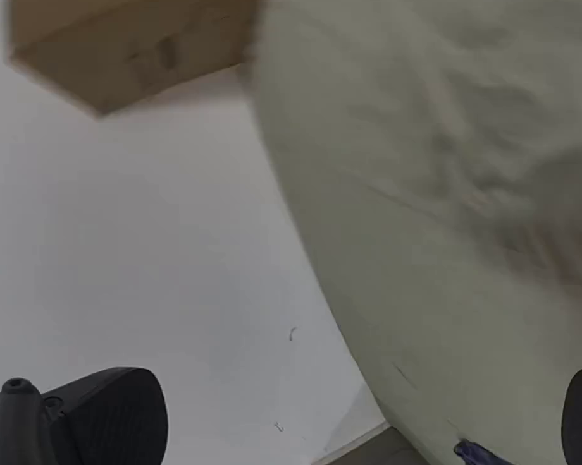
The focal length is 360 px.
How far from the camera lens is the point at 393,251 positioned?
47.8 centimetres

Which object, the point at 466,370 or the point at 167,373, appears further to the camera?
the point at 167,373

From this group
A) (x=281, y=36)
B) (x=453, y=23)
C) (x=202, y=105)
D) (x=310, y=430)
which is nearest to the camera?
(x=453, y=23)

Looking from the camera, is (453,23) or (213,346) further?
(213,346)

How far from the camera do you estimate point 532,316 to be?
0.883ft

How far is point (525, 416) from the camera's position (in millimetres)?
372

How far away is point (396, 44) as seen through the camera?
25.7cm

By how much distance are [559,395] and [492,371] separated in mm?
113

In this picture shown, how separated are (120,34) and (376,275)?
2.214 feet

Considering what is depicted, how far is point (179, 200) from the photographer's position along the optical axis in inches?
44.54

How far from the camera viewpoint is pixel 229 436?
1247 millimetres

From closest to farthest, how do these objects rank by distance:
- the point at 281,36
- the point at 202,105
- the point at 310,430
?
the point at 281,36 → the point at 202,105 → the point at 310,430

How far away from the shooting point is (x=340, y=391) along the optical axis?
1.349 m

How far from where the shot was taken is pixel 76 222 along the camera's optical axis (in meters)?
1.047

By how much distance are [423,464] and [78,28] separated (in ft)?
4.990

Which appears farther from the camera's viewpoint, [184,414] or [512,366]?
[184,414]

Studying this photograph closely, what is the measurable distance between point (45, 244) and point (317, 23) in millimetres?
1110

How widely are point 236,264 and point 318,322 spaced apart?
1.208ft

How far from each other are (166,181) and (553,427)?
1.140m

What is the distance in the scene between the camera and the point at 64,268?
1048 mm

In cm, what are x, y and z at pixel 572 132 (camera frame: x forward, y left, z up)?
(15.6, -15.9, 5.6)

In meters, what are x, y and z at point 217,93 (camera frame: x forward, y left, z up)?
(1.122, 0.254, 0.451)

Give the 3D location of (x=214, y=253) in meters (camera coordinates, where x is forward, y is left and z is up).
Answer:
(1.178, 0.253, -0.071)
